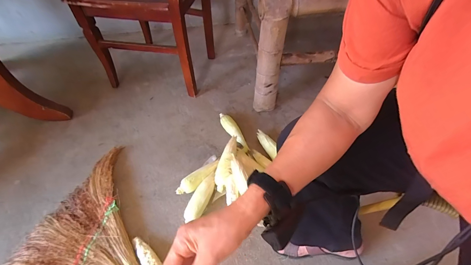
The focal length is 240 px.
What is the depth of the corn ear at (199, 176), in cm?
83.5
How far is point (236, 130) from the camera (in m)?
0.94
